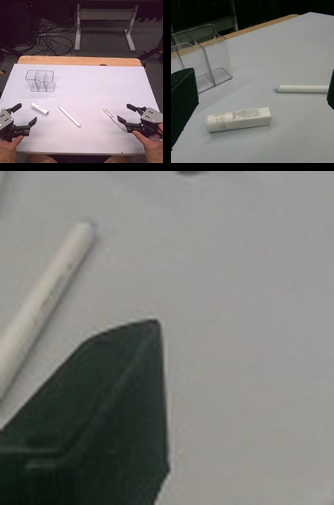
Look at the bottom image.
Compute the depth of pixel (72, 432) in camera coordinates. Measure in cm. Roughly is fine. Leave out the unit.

7

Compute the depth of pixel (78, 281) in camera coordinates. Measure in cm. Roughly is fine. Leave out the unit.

35

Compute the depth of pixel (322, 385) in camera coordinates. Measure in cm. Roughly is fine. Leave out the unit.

28

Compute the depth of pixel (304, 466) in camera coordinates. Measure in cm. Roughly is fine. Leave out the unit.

24

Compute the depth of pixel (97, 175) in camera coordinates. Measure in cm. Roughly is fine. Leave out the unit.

45

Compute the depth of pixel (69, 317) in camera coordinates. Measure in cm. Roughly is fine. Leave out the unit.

32

